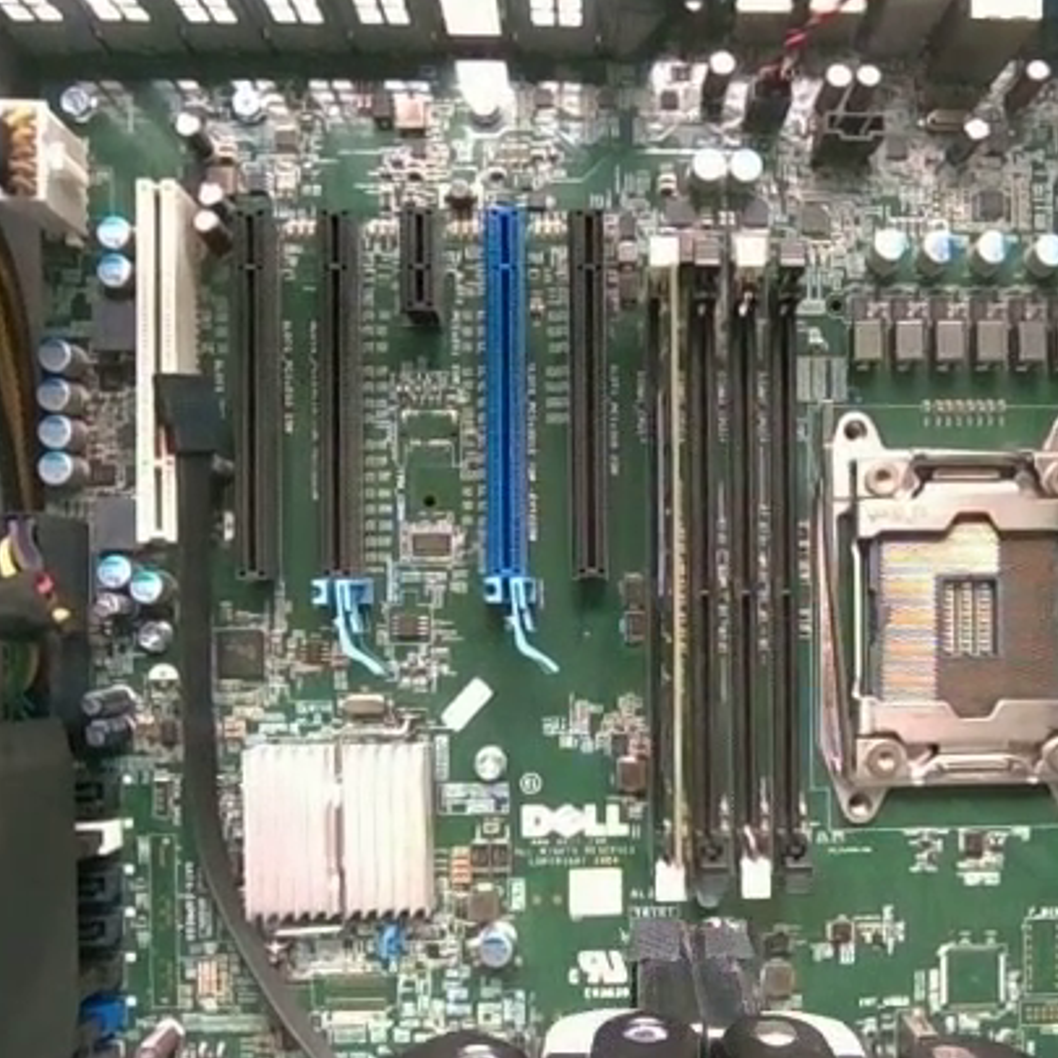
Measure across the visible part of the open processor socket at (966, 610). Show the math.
True size: about 8.4 cm
Edges: (962, 450), (971, 784)
Apparent size = sqrt((971 - 962)^2 + (784 - 450)^2) = 334 px
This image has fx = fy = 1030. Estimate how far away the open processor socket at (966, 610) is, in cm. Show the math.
Distance = focal length * true size / apparent size = 1030 * 8.4 / 334 = 25.9 cm
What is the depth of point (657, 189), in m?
0.259
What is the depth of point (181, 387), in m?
0.233
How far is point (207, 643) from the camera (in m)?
0.249
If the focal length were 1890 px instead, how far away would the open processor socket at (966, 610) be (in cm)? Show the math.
Distance = focal length * true size / apparent size = 1890 * 8.4 / 334 = 47.5 cm
